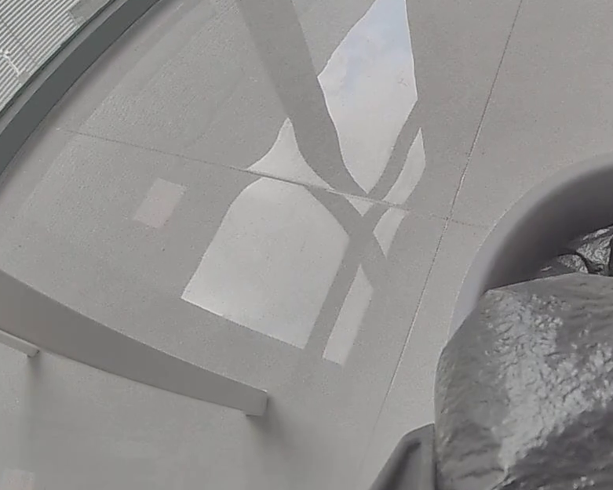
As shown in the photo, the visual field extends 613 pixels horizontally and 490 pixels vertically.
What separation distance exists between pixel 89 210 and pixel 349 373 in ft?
1.640

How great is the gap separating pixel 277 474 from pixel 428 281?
246mm

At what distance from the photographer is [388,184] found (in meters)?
0.485

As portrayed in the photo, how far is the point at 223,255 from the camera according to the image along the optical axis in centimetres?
51.6

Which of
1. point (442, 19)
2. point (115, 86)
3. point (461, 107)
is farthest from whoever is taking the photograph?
point (115, 86)

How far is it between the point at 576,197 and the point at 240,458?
38.5 cm

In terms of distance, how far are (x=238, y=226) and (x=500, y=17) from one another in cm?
55.0

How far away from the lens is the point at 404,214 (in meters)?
0.458

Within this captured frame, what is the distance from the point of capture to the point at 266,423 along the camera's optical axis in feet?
1.318

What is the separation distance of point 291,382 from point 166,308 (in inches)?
7.58

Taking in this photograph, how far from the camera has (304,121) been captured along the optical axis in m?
0.585

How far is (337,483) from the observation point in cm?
35.1

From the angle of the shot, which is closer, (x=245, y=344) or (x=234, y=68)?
(x=245, y=344)

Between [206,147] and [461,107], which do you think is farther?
[206,147]

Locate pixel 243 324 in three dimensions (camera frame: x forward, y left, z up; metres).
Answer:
(0.462, 0.071, -0.088)

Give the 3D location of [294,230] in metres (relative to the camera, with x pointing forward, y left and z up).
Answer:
(0.499, 0.015, 0.018)

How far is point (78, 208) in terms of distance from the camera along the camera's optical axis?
663mm

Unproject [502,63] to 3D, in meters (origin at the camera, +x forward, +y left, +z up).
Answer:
(0.524, -0.283, 0.278)

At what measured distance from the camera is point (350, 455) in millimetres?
359

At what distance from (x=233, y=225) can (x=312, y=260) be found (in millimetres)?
126

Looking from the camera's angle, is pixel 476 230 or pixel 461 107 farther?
pixel 461 107

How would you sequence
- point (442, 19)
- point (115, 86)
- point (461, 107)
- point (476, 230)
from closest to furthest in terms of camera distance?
point (476, 230), point (461, 107), point (442, 19), point (115, 86)

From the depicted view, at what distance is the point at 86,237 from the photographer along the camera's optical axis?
2.040ft
